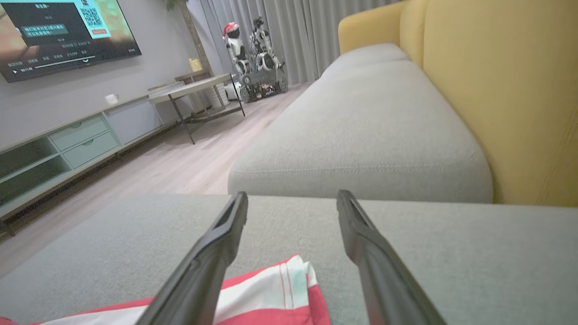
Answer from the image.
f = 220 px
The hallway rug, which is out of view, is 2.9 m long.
Q1. The wood floor near (x=181, y=162) — depth? Round it.
A1. The camera sees the wood floor near (x=181, y=162) at a depth of 169 centimeters.

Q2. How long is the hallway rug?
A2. The hallway rug is 2.9 m long.

Q3. What's the distance to the television near (x=58, y=31) from the camera position? Round it.
A3. Along the camera's viewing axis, the television near (x=58, y=31) is 175 centimeters out.

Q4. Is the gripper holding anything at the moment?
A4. No, its two fingers are open above a red and white striped cloth.

Q5. Find the depth of pixel (x=396, y=87). Round it.
A5. The estimated depth of pixel (x=396, y=87) from the camera is 71 centimeters.

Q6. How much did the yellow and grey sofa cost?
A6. Can't tell from the photo

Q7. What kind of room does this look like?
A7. A living room

Q8. Which one is more distant from the lens: pixel (x=310, y=286) or pixel (x=153, y=25)?
A8. Measured from the camera, the farther of pixel (x=310, y=286) and pixel (x=153, y=25) is pixel (x=153, y=25).

